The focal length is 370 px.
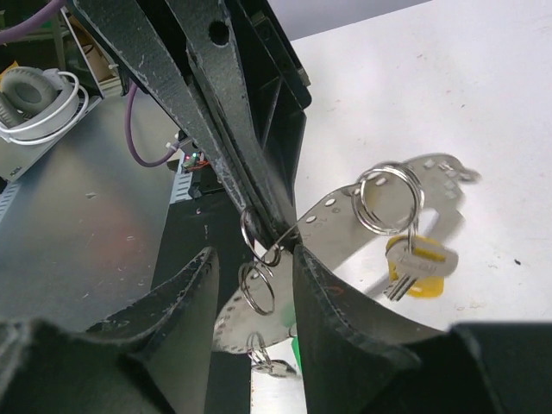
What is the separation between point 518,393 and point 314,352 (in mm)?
60

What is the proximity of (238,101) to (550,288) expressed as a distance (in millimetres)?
316

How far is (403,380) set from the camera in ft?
0.143

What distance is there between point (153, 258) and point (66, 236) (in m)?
0.173

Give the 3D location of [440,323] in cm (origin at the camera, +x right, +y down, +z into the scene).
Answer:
(13.9, 9.9, 32.1)

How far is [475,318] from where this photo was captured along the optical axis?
12.46 inches

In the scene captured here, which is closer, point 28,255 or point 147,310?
point 147,310

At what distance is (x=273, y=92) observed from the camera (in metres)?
0.171

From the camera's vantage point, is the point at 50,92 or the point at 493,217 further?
the point at 50,92

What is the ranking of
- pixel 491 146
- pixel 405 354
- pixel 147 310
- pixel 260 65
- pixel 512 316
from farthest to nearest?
pixel 491 146 > pixel 512 316 > pixel 260 65 > pixel 147 310 > pixel 405 354

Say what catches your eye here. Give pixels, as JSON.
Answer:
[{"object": "yellow-tagged key", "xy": [415, 263]}, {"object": "small ring", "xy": [258, 286]}]

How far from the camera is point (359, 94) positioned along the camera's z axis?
54.6cm

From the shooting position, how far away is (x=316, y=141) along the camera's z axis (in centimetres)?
50.8

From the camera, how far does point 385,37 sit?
24.36 inches

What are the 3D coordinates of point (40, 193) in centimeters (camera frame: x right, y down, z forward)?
(-41.0, -2.3, 62.3)

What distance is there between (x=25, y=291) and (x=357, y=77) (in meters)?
0.566

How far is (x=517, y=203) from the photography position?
0.372 metres

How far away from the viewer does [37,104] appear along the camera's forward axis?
0.774m
